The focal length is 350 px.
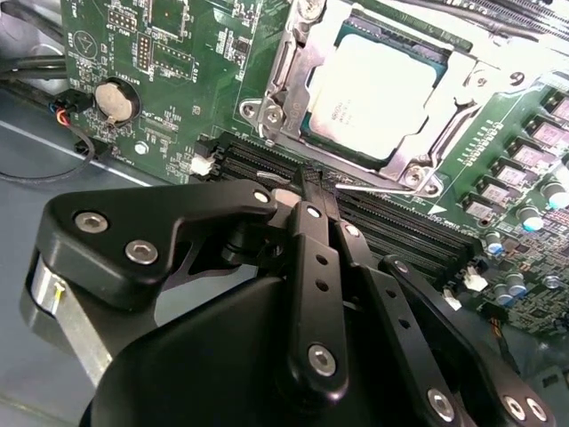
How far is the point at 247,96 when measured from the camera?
162mm

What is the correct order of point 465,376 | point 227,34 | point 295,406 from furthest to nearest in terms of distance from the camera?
point 227,34 → point 465,376 → point 295,406

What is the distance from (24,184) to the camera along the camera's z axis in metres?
0.176

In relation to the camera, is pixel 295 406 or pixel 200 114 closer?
pixel 295 406

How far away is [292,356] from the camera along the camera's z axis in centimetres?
6.2

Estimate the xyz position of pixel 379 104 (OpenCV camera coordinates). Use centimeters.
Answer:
(3.9, -4.3, 14.2)

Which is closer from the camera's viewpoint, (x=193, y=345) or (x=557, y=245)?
(x=193, y=345)

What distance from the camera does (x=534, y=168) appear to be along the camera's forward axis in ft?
0.488

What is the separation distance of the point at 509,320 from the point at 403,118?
0.479 feet

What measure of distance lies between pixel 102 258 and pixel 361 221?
142 mm

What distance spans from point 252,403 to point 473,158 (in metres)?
0.141

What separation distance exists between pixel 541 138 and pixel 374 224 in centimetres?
8.1

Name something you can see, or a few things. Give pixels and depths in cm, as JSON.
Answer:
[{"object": "coin battery", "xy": [118, 100], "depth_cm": 17.3}, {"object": "silvery cpu cover", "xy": [286, 84], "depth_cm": 14.9}, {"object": "thin silvery lever rod", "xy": [366, 188], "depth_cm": 17.2}]

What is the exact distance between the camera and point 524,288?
17.8cm

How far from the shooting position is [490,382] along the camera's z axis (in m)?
0.081

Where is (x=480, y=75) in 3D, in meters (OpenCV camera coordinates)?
(0.073, -0.051, 0.129)

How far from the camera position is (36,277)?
7.3cm

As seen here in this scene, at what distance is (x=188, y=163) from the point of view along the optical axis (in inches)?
7.64
